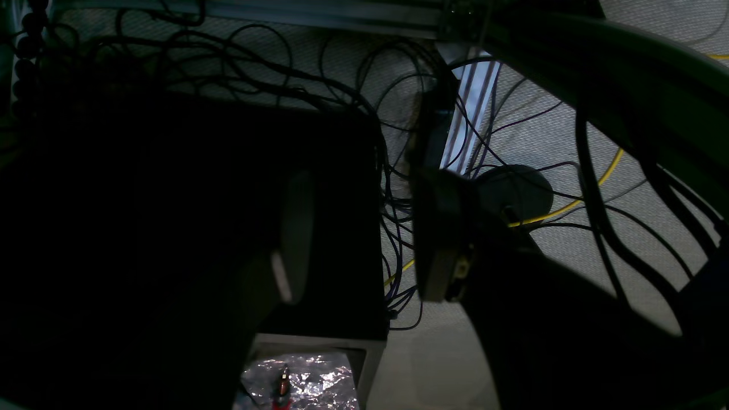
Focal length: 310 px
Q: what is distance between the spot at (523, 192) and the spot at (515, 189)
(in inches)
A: The distance is about 0.6 inches.
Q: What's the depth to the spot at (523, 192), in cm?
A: 55.3 centimetres from the camera.
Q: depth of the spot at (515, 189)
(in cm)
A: Around 55.2 centimetres.
